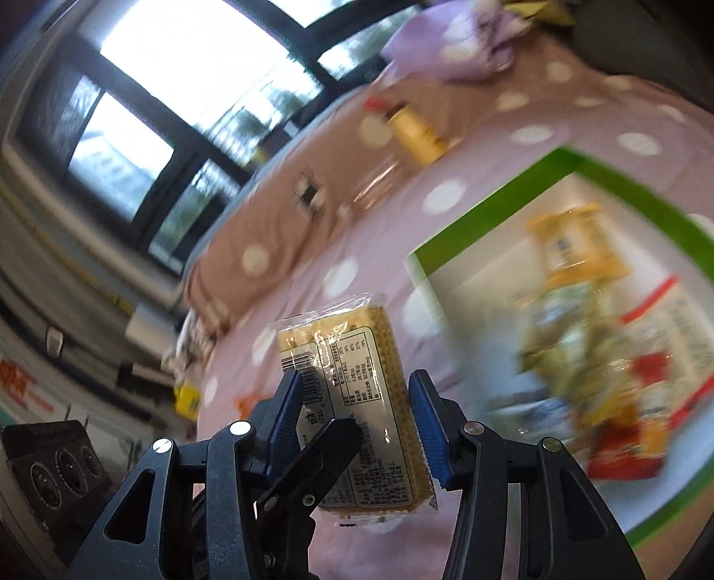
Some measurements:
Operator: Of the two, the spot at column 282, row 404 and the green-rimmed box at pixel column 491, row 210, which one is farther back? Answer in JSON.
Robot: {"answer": "green-rimmed box at pixel column 491, row 210"}
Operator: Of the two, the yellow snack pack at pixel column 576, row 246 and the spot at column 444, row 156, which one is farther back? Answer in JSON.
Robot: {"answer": "spot at column 444, row 156"}
